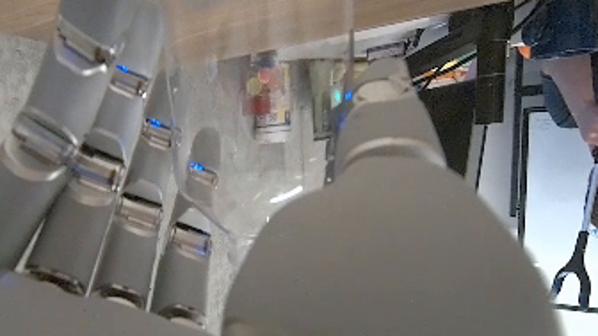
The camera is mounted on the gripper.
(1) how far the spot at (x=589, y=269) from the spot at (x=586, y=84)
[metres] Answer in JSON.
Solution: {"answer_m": 0.85}
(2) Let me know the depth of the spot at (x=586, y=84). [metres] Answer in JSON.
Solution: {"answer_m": 1.45}
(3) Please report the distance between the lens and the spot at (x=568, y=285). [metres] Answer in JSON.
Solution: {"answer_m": 1.95}
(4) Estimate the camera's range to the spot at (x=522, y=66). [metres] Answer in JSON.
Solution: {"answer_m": 1.97}
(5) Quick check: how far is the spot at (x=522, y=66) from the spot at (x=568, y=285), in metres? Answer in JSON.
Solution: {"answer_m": 0.85}
